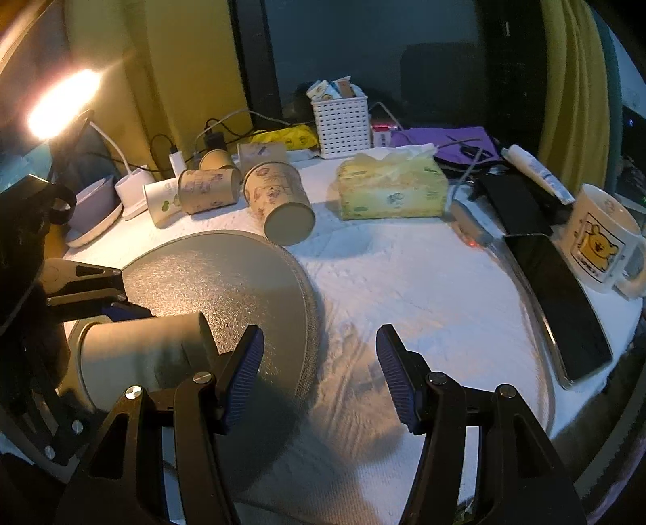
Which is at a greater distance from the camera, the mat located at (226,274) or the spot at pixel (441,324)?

the mat located at (226,274)

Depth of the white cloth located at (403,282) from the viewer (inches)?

7.8 inches

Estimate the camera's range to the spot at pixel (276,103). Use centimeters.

47.1 centimeters

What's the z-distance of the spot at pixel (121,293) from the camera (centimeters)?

13.7 centimeters

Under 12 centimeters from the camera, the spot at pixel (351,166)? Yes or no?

no

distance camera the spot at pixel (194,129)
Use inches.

16.2 inches

